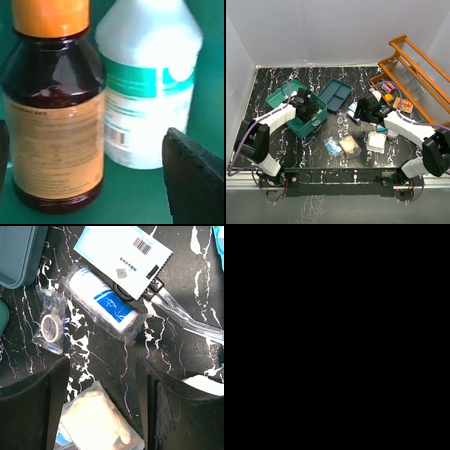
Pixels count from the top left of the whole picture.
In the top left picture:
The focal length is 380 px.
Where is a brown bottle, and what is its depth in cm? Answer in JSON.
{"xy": [53, 106], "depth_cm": 14.1}
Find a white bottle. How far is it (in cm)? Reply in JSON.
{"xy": [150, 61], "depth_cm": 15.1}
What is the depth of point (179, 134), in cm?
13.2
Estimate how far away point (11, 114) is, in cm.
15.0
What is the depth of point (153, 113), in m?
0.162
